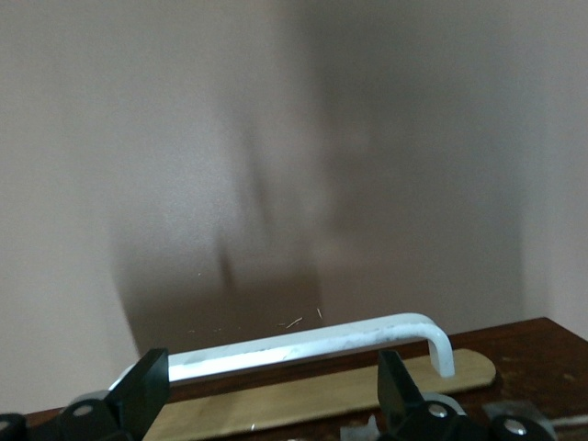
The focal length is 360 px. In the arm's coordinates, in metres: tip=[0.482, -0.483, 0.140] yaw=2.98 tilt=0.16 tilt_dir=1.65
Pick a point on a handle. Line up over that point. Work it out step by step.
Handle: pixel (303, 345)
Going straight down, the gripper lands at: (274, 356)
Error right in the picture ≈ 0.014 m
Error up in the picture ≈ 0.004 m
Picture right, in the arm's axes = (cos(yaw), sin(yaw)) = (cos(2.98), sin(2.98)) = (-0.987, 0.161)
Picture up, in the arm's axes = (-sin(yaw), cos(yaw)) = (-0.161, -0.987)
Move = error right × picture right + error up × picture up = 0.014 × (-0.987, 0.161) + 0.004 × (-0.161, -0.987) = (-0.014, -0.002) m
Target = tip + move = (0.482, -0.483) + (-0.014, -0.002) = (0.468, -0.485) m
Length of the move = √((-0.014)² + (-0.002)²) = 0.014 m
Lined up before the move (within 0.02 m)? 0.014 < 0.02, so yes
